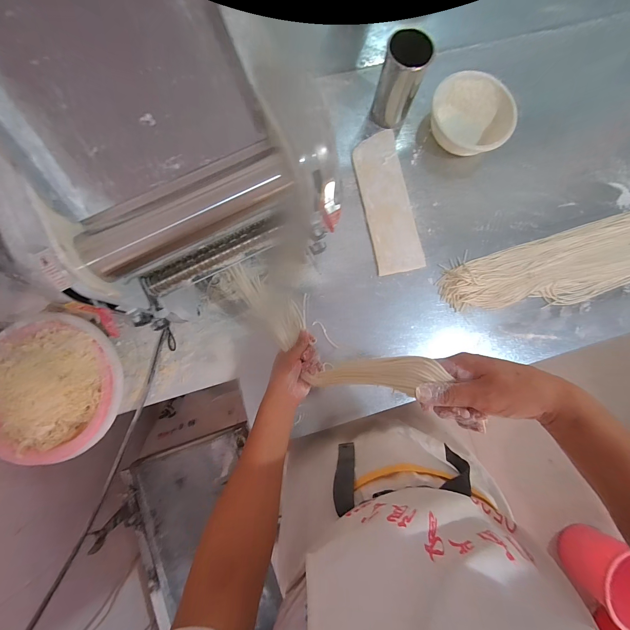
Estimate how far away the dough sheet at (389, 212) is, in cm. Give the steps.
Edges: (371, 136), (403, 273)
Physical size ≈ 32.7 cm
Size in pixels = √((403 - 371)² + (273 - 136)²) = 141 px
Focal length ≈ 290 px
Distance = focal length · physical size / size in pixels = 290 · 32.7 / 141 = 67.3 cm
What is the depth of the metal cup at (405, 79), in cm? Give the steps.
Edges: (416, 28), (389, 128)
Physical size ≈ 22.6 cm
Size in pixels = √((416 - 389)² + (128 - 28)²) = 104 px
Distance = focal length · physical size / size in pixels = 290 · 22.6 / 104 = 63.0 cm
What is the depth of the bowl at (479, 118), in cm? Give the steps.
Edges: (430, 114), (518, 114)
Physical size ≈ 20.8 cm
Size in pixels = 518 - 430 = 88 px
Distance = focal length · physical size / size in pixels = 290 · 20.8 / 88 = 68.5 cm
